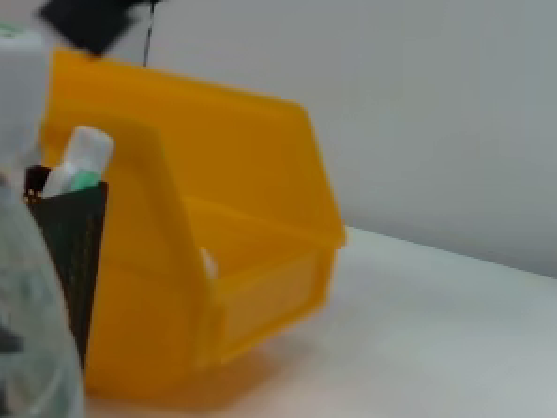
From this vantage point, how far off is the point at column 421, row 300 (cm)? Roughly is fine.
about 70 centimeters
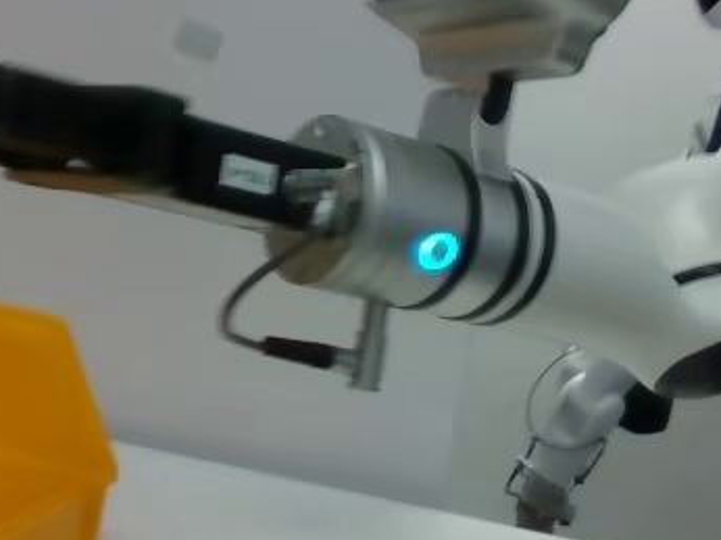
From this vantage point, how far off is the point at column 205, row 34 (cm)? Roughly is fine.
about 81 centimeters
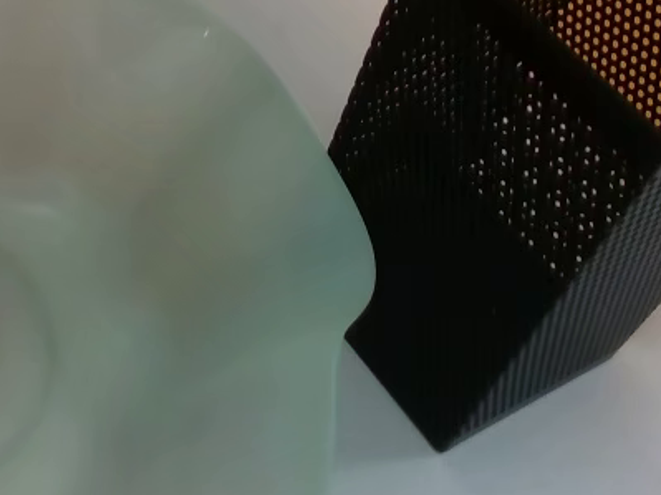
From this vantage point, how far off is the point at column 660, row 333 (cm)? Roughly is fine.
about 32 centimeters
